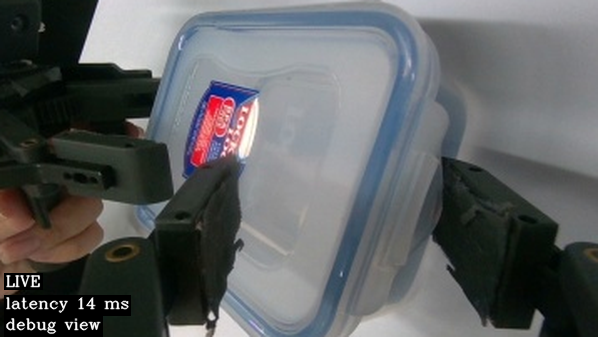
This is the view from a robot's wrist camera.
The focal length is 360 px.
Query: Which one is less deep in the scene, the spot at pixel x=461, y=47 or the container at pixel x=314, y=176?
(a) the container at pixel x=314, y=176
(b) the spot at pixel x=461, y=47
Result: a
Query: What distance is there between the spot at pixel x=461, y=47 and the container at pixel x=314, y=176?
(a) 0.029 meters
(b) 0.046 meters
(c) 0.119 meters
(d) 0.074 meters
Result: d
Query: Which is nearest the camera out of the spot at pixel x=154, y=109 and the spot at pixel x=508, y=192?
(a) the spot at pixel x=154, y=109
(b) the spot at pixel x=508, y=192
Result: b
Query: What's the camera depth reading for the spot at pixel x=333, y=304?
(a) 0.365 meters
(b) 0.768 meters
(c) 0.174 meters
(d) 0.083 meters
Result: d
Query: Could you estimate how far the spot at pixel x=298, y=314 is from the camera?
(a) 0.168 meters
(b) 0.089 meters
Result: b
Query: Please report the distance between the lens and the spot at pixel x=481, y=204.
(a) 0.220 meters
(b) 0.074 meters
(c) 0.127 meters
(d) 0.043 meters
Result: b
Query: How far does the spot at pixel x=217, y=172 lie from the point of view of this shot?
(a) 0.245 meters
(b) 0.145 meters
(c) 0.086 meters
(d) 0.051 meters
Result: c
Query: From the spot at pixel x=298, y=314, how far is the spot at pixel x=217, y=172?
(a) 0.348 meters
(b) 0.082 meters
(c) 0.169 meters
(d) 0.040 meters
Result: d
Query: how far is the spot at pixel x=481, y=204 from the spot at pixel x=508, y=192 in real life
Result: 0.006 meters
